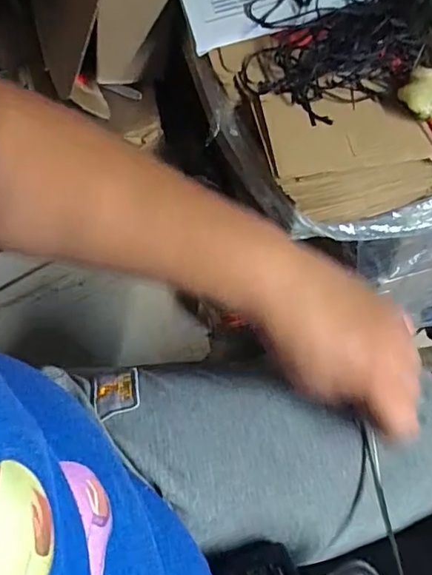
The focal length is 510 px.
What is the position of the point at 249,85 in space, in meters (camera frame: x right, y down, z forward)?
(0.028, -0.170, 0.428)

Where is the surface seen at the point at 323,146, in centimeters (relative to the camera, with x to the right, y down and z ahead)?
(8.4, -10.9, 39.4)

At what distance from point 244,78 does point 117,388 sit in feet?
0.901

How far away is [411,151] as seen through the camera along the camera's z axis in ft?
1.286

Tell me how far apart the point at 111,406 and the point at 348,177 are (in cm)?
24.5

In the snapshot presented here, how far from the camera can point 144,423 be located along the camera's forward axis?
1.069ft

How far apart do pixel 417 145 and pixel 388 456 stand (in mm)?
237

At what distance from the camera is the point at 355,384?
0.272m

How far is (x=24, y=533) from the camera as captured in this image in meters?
0.156

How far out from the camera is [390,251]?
434 mm

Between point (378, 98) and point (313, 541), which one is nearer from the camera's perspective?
point (313, 541)

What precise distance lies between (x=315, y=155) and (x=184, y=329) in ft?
1.158

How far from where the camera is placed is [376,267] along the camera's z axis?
1.445 ft

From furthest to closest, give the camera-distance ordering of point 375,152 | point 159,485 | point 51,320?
point 51,320, point 375,152, point 159,485

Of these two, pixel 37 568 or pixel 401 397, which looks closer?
pixel 37 568

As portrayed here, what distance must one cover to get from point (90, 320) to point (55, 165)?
394 millimetres

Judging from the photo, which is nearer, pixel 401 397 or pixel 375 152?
pixel 401 397

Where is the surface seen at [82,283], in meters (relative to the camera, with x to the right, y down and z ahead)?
(-0.157, -0.005, 0.607)

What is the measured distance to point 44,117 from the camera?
27.5 cm

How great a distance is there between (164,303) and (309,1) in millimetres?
371

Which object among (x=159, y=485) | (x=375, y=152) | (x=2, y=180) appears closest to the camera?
(x=2, y=180)

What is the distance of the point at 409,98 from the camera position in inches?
15.25

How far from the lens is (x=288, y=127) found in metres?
0.404
